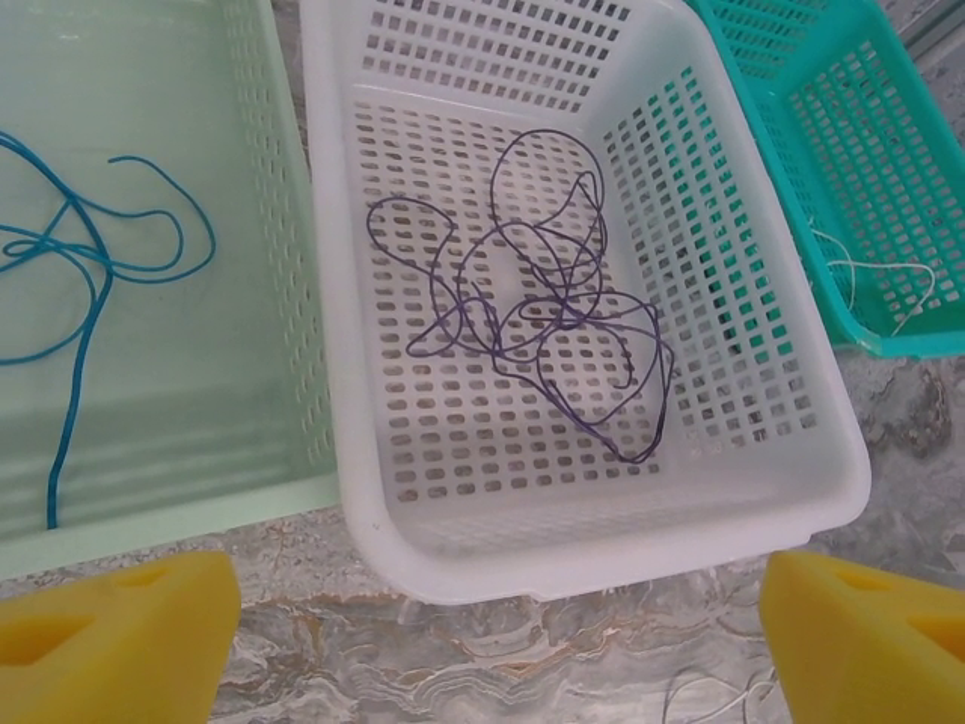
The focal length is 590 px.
[request] Need the left-right offset of the green basket located at (166, 513) wrt the fingertips. (Unit: centimetres) Format: JSON Positive means right.
[reply] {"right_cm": -10}
[request] In which lateral direction, left or right, does the white basket located at (603, 558) sit relative to the gripper? Format: JSON
[reply] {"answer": "right"}
[request] How far ahead along the tool axis is the white basket located at (603, 558) from the TCP, in centimetres? Format: JSON
[reply] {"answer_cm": 10}
